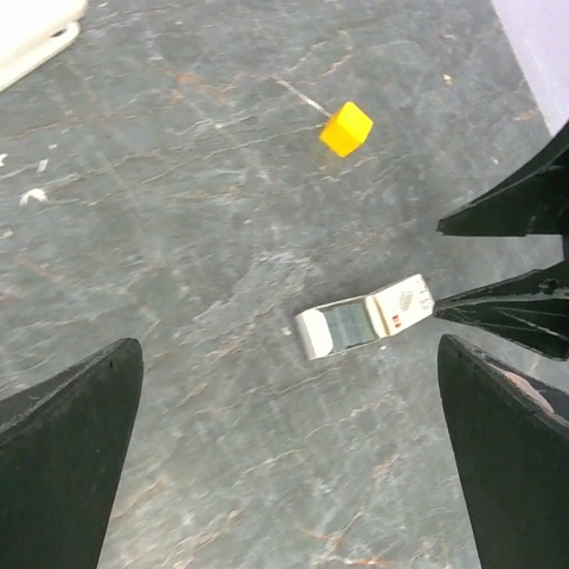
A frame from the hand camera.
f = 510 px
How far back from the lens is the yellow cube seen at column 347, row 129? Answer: The depth is 37.4 cm.
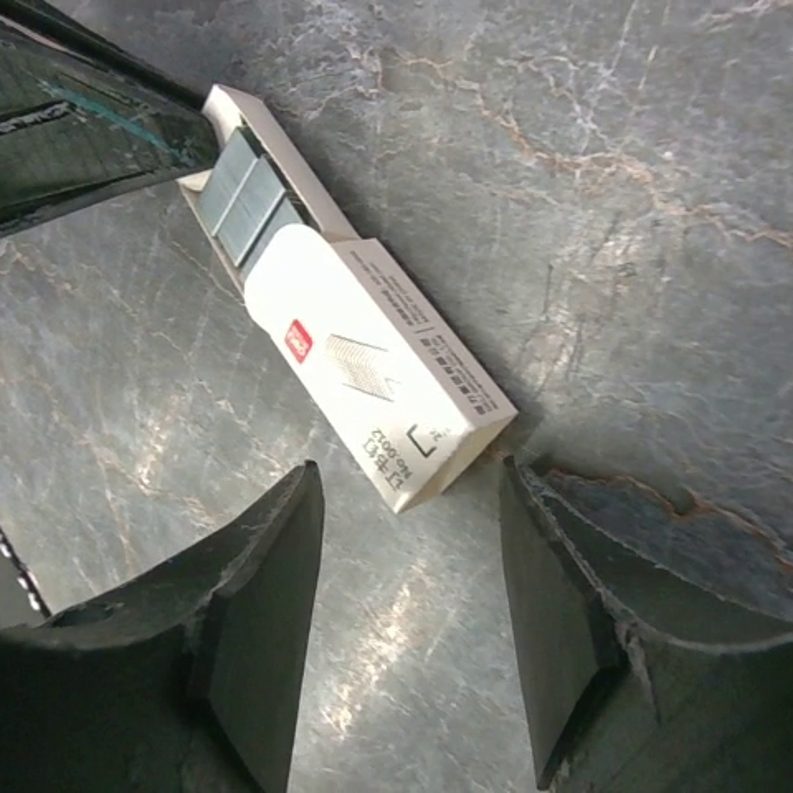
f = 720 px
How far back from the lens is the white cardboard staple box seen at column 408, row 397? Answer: The depth is 14.5 cm.
